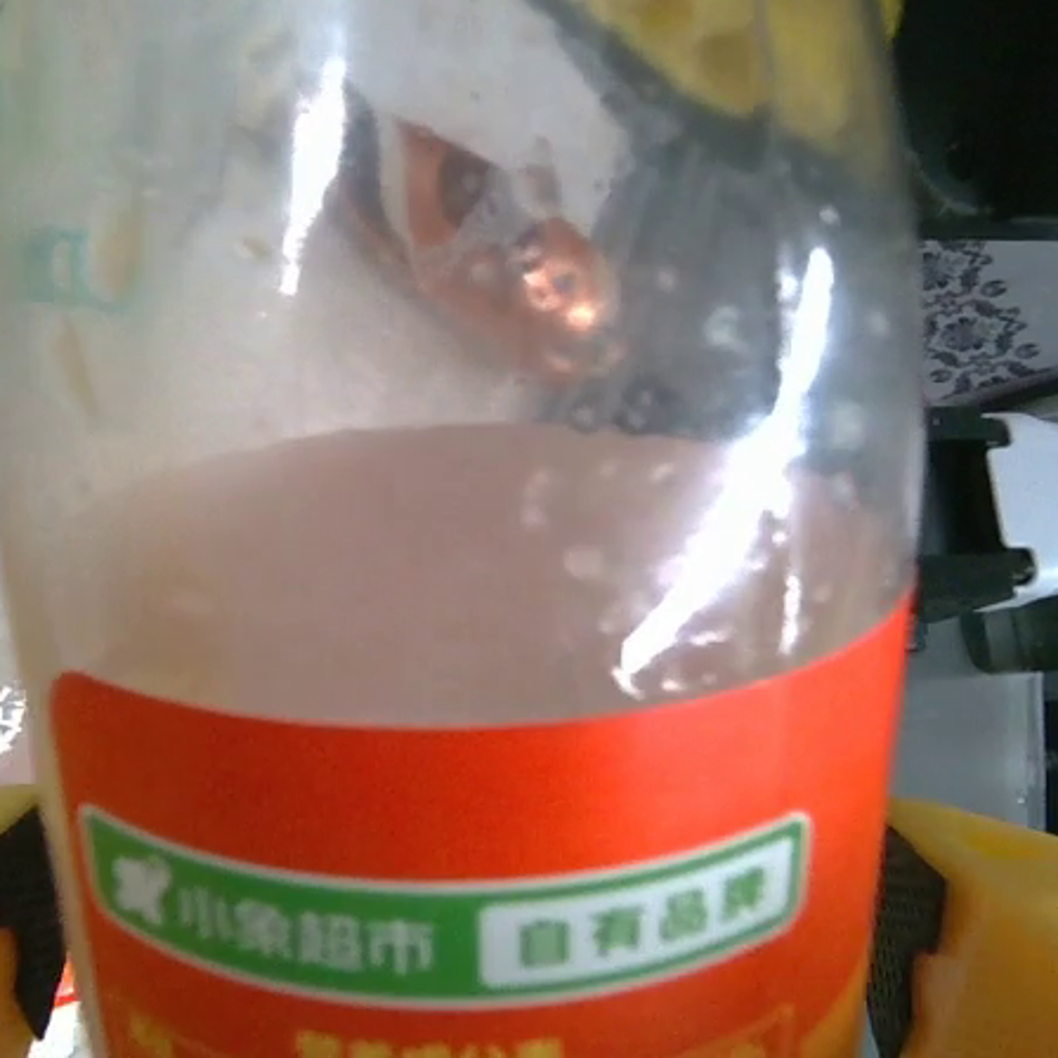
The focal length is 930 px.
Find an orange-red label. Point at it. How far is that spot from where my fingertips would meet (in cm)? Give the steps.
Where the fingertips would meet: pixel (462, 838), depth ≈ 9.4 cm
Orange-red label: pixel (447, 823), depth ≈ 5.5 cm
Ahead = object depth - fingertip depth = 5.5 - 9.4 = -3.9 cm
Right of the fingertips ≈ -0.1 cm
Down from the fingertips ≈ -1.5 cm
Total distance = sqrt(ahead^2 + right^2 + down^2) = sqrt((-3.9)^2 + (-0.1)^2 + (-1.5)^2) = 4.2 cm
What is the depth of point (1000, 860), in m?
0.076
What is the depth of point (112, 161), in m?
0.063
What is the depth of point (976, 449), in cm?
30.8
